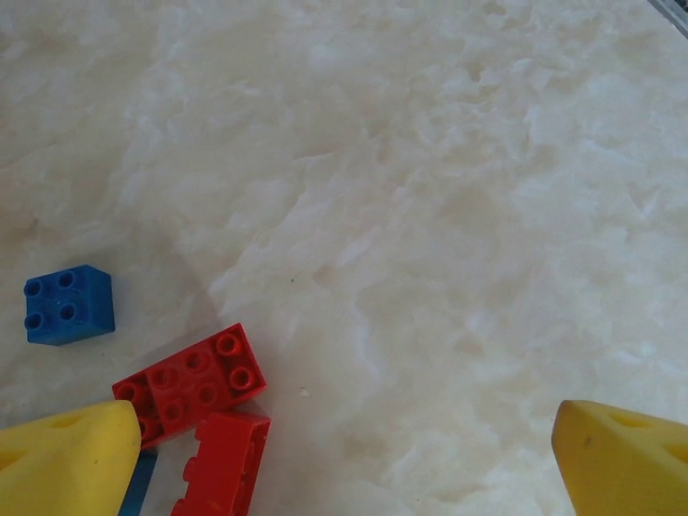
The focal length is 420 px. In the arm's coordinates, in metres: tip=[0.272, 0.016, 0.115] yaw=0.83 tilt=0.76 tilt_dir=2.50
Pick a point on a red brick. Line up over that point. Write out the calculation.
Red brick: at (195, 381)
Going straight down, the gripper lands at: (367, 408)
Error right in the image ~ -0.074 m
Error up in the image ~ 0.012 m
Image right, in the arm's axes = (cos(yaw), sin(yaw)) = (cos(0.83), sin(0.83)) = (0.675, 0.738)
Image up, in the arm's axes = (-sin(yaw), cos(yaw)) = (-0.738, 0.675)
Move = error right * image right + error up * image up = -0.074 * (0.675, 0.738) + 0.012 * (-0.738, 0.675) = (-0.059, -0.047) m
Target = tip + move = (0.272, 0.016) + (-0.059, -0.047) = (0.213, -0.031) m
Distance to move = sqrt((-0.059)**2 + (-0.047)**2) = 0.075 m
Lined up before the move (within 0.02 m)? 0.075 >= 0.02, so no
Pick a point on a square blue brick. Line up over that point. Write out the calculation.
Square blue brick: at (70, 304)
Going straight down, the gripper lands at: (367, 408)
Error right in the image ~ -0.137 m
Error up in the image ~ 0.046 m
Image right, in the arm's axes = (cos(yaw), sin(yaw)) = (cos(0.83), sin(0.83)) = (0.675, 0.738)
Image up, in the arm's axes = (-sin(yaw), cos(yaw)) = (-0.738, 0.675)
Move = error right * image right + error up * image up = -0.137 * (0.675, 0.738) + 0.046 * (-0.738, 0.675) = (-0.126, -0.070) m
Target = tip + move = (0.272, 0.016) + (-0.126, -0.070) = (0.146, -0.054) m
Distance to move = sqrt((-0.126)**2 + (-0.070)**2) = 0.144 m
Lined up before the move (within 0.02 m)? 0.144 >= 0.02, so no
